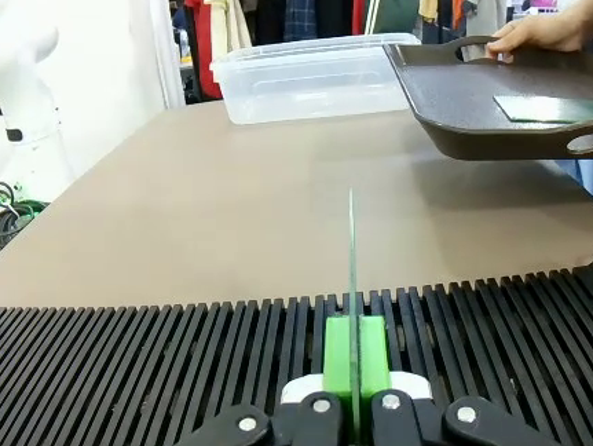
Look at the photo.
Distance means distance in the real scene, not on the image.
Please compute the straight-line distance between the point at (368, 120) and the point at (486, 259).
423 millimeters

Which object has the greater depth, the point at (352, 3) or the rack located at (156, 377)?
The point at (352, 3)

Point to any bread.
I can't spot any bread.

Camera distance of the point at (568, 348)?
223 millimeters

